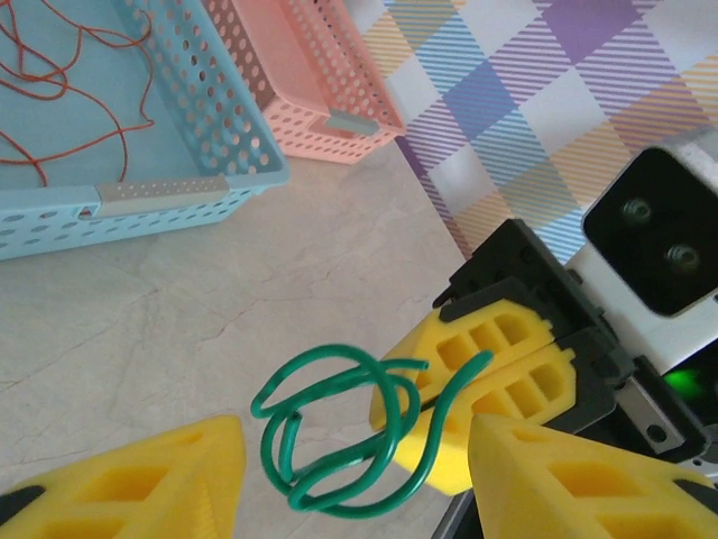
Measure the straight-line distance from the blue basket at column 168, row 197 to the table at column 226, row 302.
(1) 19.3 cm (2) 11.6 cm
2
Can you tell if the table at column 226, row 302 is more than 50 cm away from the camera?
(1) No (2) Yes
1
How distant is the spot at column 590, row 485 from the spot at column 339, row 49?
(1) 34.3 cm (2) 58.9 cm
2
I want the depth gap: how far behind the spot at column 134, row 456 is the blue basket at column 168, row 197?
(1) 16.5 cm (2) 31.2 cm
1
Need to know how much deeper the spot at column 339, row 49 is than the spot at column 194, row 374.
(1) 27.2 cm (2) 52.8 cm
1
